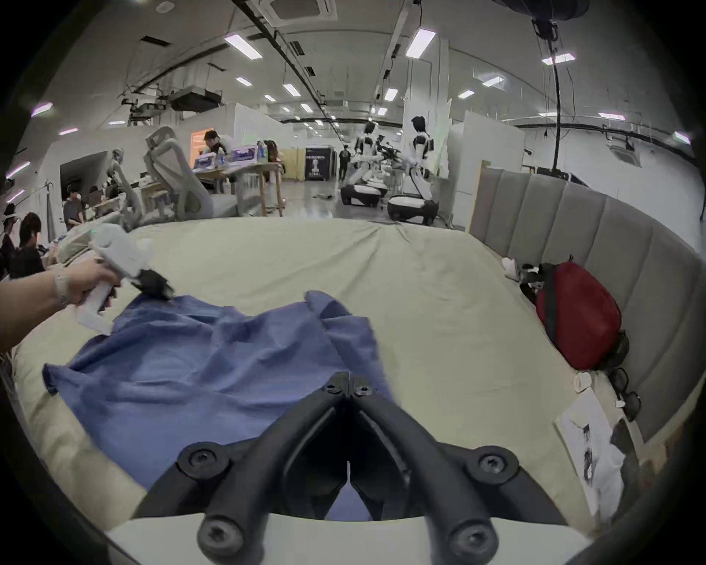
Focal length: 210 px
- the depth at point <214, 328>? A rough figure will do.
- Around 0.27 m.
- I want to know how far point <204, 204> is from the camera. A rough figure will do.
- Around 0.98 m.
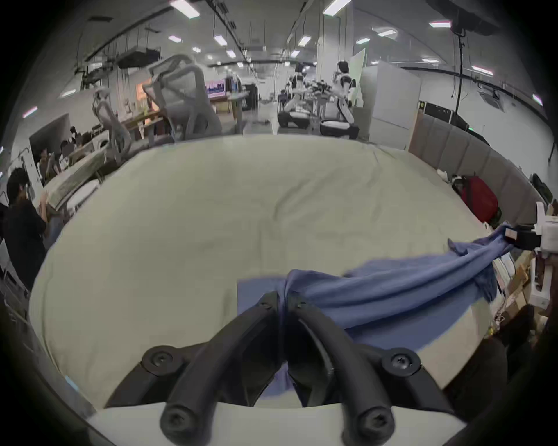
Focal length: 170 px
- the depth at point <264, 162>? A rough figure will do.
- Around 0.55 m.
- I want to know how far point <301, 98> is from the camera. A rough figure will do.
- Around 2.95 m.
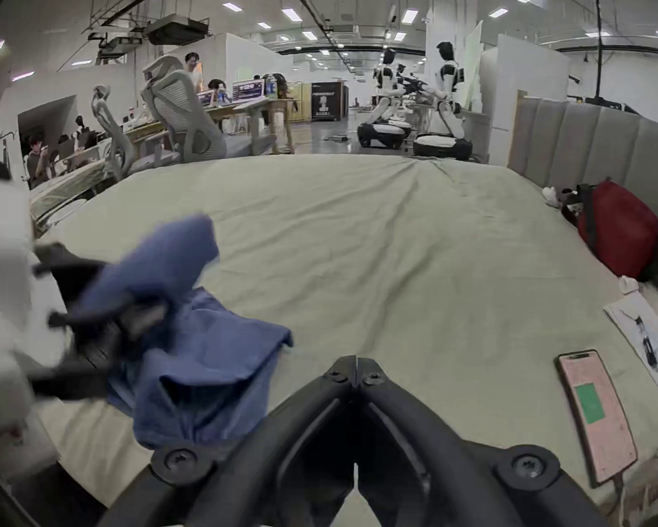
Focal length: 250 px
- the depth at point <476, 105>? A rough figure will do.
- Around 2.52 m.
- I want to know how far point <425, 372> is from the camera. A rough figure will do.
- Around 0.22 m.
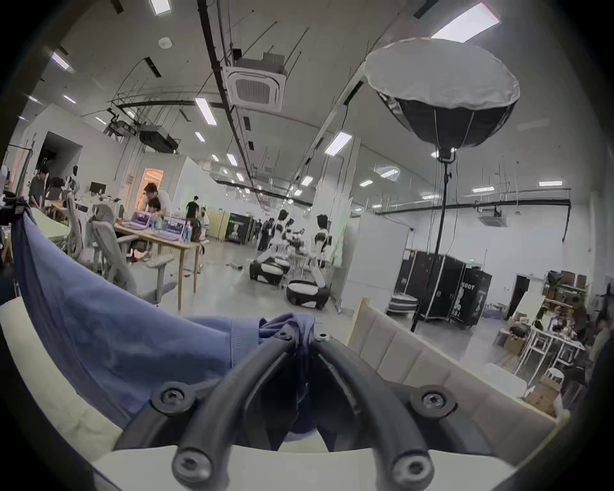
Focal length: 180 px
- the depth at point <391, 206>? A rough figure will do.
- Around 7.75 m.
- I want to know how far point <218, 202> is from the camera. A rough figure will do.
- Around 6.99 m.
